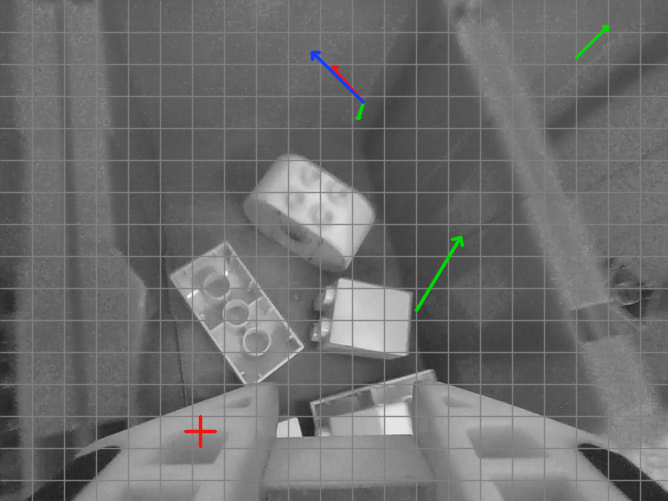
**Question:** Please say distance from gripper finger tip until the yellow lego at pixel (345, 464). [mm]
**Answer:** I'd put it at 17 millimeters.

